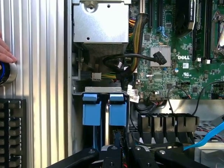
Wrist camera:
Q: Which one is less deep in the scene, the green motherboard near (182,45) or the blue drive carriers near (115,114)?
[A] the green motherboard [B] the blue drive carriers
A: [B]
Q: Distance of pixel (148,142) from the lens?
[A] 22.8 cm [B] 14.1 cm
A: [A]
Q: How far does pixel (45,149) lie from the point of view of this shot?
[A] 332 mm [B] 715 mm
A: [A]
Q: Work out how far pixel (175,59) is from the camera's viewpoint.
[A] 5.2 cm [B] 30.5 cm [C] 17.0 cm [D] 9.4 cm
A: [B]
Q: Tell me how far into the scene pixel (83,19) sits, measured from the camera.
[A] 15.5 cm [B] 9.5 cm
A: [A]
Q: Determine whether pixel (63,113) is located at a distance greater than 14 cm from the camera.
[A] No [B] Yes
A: [B]
